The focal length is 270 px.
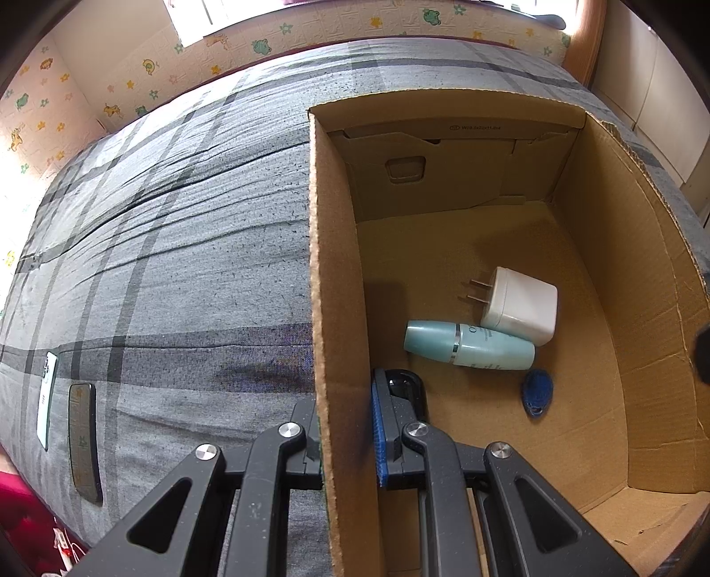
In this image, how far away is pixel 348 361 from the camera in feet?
0.311

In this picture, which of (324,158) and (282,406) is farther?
(282,406)

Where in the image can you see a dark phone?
[83,444]

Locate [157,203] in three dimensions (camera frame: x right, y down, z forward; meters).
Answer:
(-0.298, -0.160, 0.326)

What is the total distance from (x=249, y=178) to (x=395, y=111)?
0.224 m

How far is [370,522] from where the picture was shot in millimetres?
83

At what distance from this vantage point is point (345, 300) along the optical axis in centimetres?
10.6

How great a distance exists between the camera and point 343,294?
105 mm

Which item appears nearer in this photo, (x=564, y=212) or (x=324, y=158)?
(x=324, y=158)

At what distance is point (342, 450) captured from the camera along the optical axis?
0.075 meters

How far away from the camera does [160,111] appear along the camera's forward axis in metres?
0.542

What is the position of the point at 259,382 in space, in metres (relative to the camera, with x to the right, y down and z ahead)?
(-0.066, 0.055, 0.188)

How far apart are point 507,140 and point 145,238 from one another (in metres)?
0.424

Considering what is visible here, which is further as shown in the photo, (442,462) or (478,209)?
(478,209)

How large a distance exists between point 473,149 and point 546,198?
0.370 ft

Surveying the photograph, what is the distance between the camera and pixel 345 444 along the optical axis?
0.078 m

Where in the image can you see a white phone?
(47, 400)

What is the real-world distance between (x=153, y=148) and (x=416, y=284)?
26.12 inches

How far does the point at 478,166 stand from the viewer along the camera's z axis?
0.178 metres
